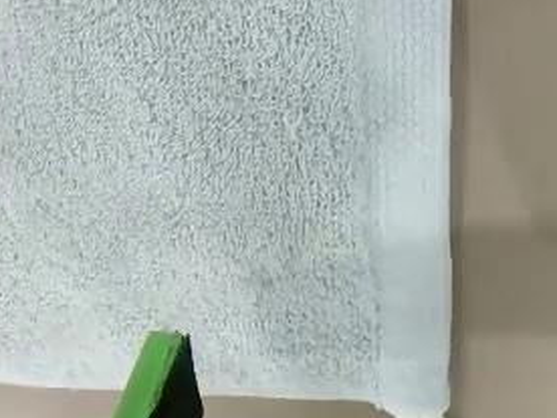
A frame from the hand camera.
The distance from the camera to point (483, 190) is 15.3 centimetres.
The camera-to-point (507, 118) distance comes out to 14.5 centimetres.
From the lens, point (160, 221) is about 16.9 centimetres away.
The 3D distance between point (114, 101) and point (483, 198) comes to 8.4 centimetres.
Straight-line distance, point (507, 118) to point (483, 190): 1.7 centimetres.
